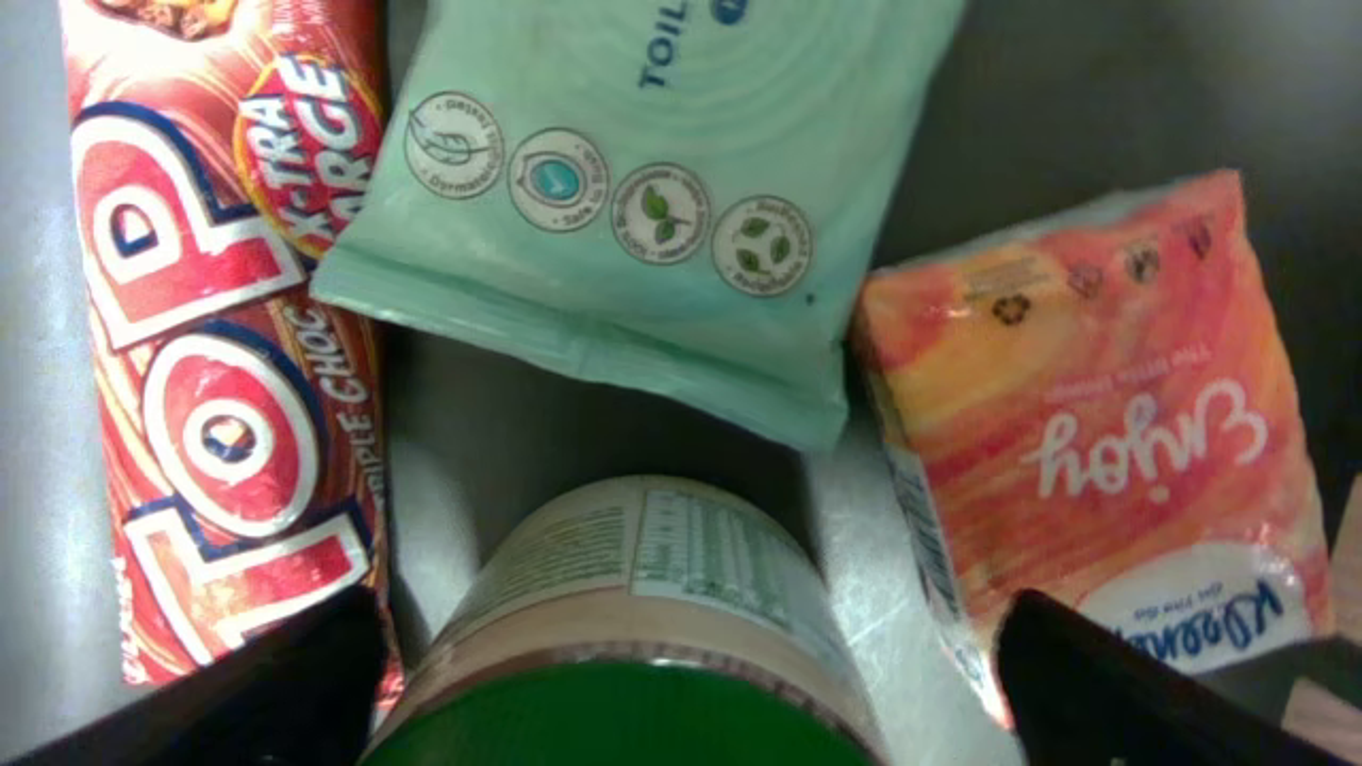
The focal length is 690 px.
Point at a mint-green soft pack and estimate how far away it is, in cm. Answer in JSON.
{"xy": [618, 224], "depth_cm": 10.1}
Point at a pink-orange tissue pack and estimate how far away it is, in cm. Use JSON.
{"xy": [1071, 343], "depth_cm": 9.4}
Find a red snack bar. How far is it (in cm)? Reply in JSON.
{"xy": [224, 86], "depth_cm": 10.0}
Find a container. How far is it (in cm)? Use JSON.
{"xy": [641, 647], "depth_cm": 6.7}
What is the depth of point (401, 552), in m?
0.129
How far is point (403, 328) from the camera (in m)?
0.121
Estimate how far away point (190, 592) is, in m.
0.111
